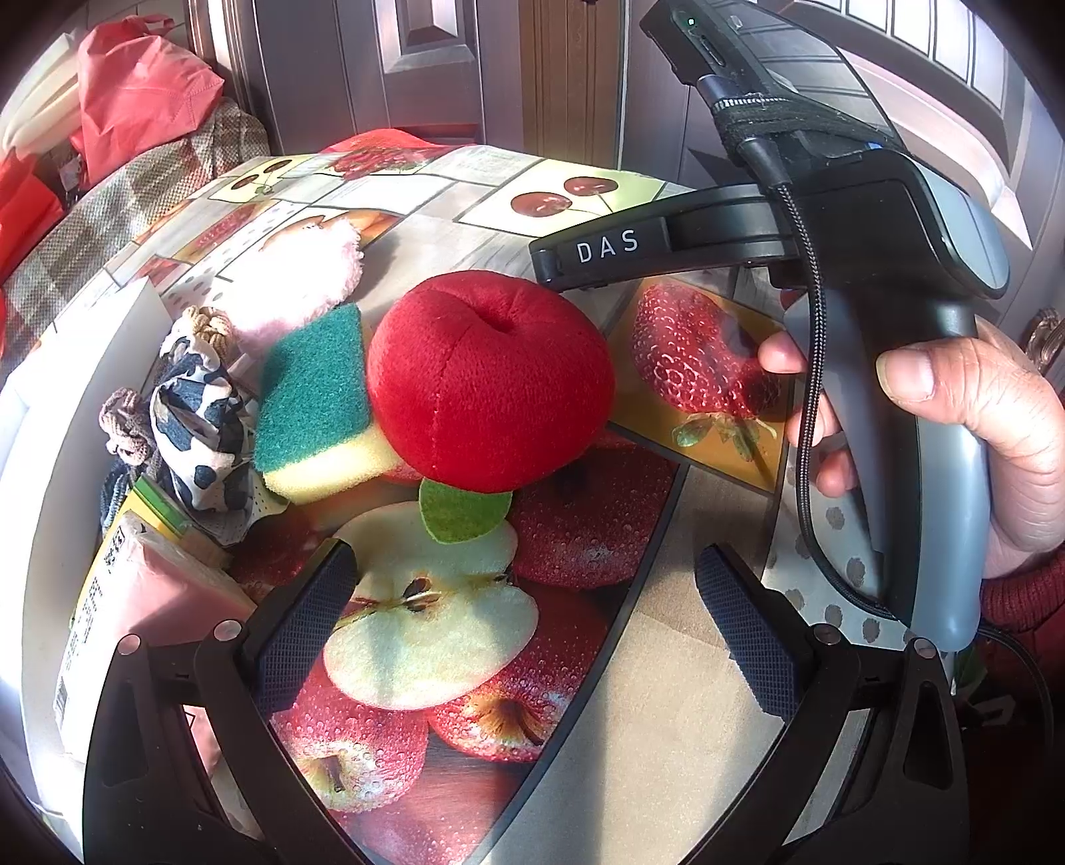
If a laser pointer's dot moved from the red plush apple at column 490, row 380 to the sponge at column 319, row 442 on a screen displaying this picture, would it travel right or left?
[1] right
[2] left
2
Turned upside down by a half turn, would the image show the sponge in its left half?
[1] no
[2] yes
1
